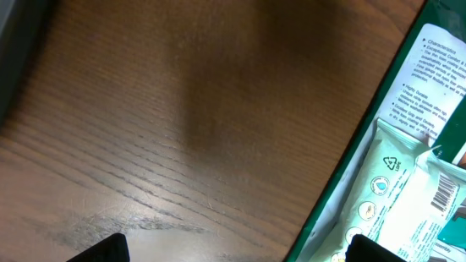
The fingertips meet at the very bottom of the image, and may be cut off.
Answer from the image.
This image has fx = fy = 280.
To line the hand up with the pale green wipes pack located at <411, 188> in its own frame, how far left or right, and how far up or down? Right by 11.9 cm, then down by 3.0 cm
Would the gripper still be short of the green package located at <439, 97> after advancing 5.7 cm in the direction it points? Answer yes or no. Yes
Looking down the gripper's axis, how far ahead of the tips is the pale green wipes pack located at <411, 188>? Around 8.4 cm
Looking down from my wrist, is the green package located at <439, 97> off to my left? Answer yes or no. No
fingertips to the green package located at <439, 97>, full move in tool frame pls Right by 14.7 cm, then up by 2.2 cm, then forward by 12.3 cm
